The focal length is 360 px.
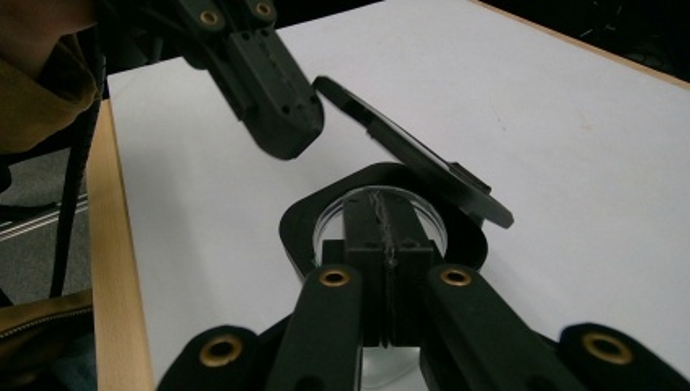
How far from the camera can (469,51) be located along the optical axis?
41.8 cm

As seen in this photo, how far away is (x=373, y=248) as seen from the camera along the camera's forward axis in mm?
75

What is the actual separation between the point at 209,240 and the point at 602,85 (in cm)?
39.9

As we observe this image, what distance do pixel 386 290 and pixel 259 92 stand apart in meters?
0.080

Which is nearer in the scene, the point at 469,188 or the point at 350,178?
the point at 469,188

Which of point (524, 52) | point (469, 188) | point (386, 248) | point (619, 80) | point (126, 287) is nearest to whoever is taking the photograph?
point (386, 248)

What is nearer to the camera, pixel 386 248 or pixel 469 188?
pixel 386 248

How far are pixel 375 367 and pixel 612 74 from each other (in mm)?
386

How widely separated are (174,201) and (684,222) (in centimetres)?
37.1

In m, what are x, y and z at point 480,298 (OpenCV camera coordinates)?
(0.023, 0.018, 0.060)

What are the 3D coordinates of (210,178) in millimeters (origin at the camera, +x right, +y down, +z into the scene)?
(-113, -14, 299)

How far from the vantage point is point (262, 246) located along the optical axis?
25.0 centimetres

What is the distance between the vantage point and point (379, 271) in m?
0.075

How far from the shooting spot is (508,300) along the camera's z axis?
0.211 m

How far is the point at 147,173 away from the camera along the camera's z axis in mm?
307

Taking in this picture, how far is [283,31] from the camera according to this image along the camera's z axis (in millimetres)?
480

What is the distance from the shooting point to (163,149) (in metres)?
0.328

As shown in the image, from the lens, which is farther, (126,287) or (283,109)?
(126,287)

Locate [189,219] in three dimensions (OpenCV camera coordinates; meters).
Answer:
(-0.119, 0.018, 0.270)

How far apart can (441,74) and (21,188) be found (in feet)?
5.069

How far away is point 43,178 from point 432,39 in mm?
1495

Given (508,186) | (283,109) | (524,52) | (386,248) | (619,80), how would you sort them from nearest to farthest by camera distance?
(386,248) → (283,109) → (508,186) → (619,80) → (524,52)

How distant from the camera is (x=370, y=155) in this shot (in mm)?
307
